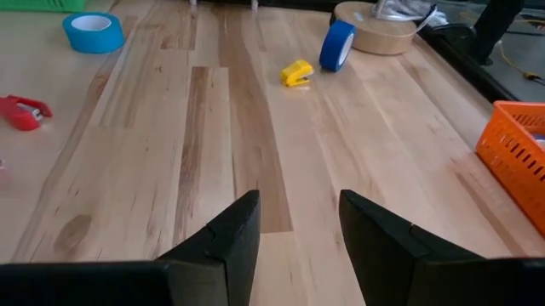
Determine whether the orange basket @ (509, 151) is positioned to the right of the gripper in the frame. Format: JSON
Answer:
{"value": true}
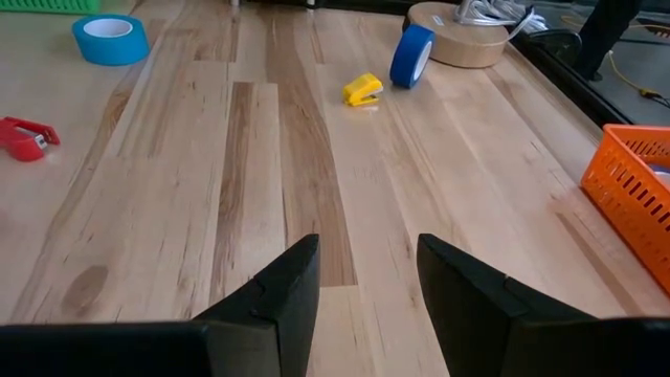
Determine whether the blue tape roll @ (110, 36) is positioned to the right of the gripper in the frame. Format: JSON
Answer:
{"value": false}
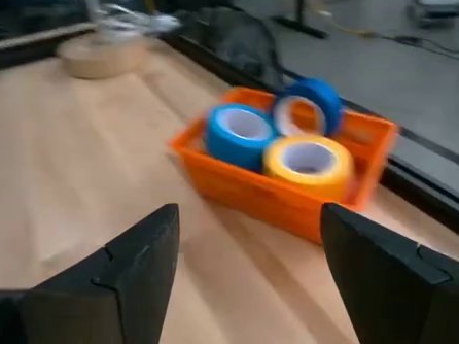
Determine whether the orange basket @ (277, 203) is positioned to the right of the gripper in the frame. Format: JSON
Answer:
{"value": true}
